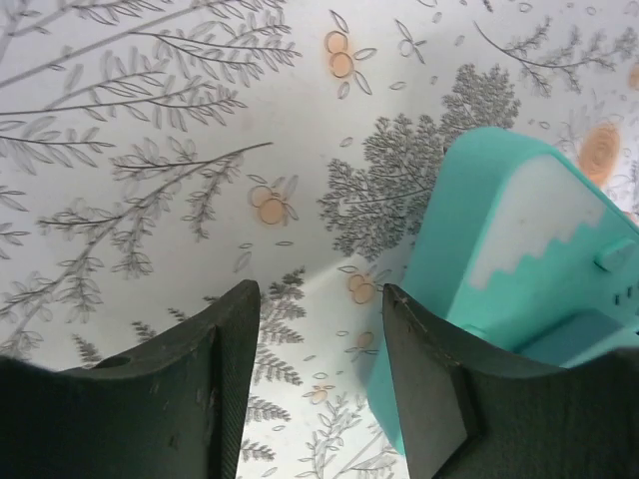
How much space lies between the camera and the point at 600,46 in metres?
0.21

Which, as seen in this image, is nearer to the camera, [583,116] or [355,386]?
[355,386]

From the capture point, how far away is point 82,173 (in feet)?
0.39

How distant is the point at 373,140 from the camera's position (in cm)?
16.2

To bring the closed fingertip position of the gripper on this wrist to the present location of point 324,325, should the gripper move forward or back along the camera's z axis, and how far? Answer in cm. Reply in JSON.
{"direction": "forward", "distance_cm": 2.4}

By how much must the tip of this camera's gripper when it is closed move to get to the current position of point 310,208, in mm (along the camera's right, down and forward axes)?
(-4, -32, 7)

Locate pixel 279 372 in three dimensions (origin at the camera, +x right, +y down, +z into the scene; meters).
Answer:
(-0.016, 0.057, 0.168)

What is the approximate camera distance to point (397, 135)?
6.57 inches

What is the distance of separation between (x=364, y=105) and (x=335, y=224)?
0.05 metres

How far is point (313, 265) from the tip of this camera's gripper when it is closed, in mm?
16

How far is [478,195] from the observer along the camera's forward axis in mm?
124

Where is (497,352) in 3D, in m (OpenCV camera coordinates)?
(0.038, 0.023, 0.080)

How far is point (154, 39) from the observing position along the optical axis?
0.389 feet

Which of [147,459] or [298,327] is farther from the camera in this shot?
[298,327]

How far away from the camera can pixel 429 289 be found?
0.14 meters

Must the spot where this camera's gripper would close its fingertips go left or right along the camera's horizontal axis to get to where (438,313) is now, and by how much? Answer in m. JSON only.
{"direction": "right", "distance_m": 0.042}

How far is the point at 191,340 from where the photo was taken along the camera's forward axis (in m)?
0.09

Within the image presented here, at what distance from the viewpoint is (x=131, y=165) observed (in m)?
0.12

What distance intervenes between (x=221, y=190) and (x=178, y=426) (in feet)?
0.28

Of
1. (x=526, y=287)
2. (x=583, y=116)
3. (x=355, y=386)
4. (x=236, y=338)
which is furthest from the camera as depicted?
(x=583, y=116)

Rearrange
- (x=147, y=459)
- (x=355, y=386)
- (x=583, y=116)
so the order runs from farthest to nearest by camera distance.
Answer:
1. (x=583, y=116)
2. (x=355, y=386)
3. (x=147, y=459)

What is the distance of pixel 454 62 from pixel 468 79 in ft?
0.04

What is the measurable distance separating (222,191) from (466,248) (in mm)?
86

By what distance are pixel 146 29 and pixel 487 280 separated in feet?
0.44

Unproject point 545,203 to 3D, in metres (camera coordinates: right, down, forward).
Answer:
(0.075, -0.012, 0.127)

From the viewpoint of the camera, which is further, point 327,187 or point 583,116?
point 583,116

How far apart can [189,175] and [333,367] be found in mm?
108
